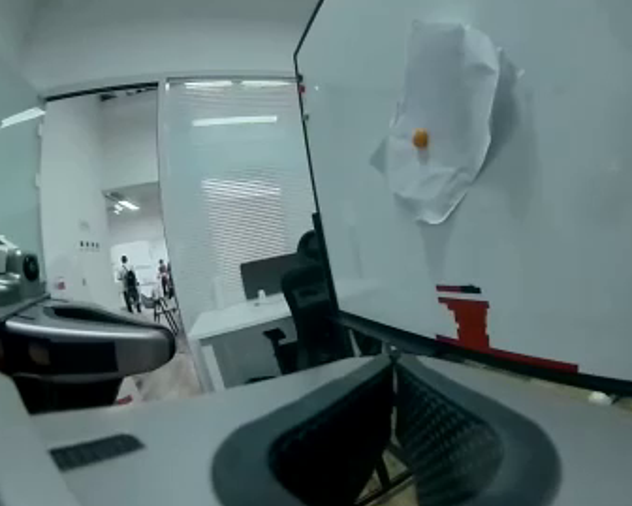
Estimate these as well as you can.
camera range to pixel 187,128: 6.1 ft
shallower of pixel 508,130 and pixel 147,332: Pixel 147,332
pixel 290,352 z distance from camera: 5.1 ft
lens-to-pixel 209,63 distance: 6.5 ft
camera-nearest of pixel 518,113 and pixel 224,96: Pixel 518,113
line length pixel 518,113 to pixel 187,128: 6.9 ft
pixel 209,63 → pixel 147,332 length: 8.1 ft
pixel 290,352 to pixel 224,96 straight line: 5.9 ft
